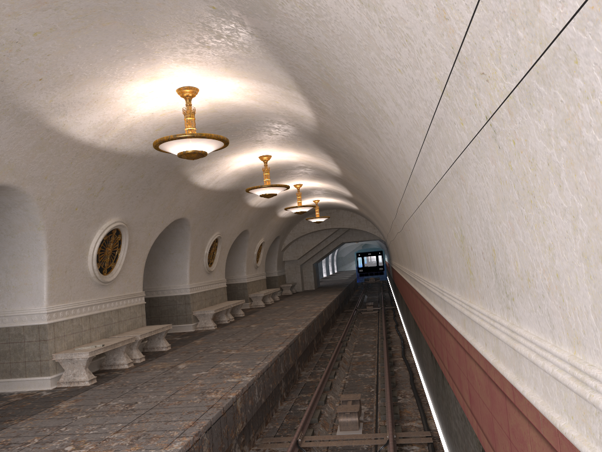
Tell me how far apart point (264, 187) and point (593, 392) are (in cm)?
1017

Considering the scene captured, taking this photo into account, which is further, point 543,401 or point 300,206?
point 300,206

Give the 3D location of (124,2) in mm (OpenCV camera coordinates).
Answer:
(-1571, -1990, 4637)

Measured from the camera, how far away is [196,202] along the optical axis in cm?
1260

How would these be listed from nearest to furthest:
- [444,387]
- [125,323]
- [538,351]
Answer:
1. [538,351]
2. [444,387]
3. [125,323]

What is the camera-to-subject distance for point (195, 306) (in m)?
14.1

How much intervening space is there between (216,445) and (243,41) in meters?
4.21

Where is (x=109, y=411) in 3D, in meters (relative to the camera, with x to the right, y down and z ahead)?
(-2.29, 2.21, 6.22)

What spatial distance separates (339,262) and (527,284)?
6188 cm

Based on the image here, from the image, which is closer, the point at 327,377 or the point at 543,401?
the point at 543,401

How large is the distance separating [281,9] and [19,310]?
6553 millimetres

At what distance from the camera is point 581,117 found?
3.58 feet

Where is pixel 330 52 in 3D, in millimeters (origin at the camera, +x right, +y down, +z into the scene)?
(221, -1292, 3878)

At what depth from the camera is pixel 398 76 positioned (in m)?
2.82

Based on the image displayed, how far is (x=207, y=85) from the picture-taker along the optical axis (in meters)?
6.92

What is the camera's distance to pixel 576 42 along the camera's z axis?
3.30 ft

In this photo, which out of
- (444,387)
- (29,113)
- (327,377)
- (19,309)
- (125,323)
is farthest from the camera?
(327,377)

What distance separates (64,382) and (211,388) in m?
2.59

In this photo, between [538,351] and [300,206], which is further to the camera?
[300,206]

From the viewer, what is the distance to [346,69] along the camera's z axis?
394 centimetres

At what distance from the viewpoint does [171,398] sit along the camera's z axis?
6.55 meters

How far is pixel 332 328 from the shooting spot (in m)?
19.5

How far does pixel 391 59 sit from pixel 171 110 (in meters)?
5.62
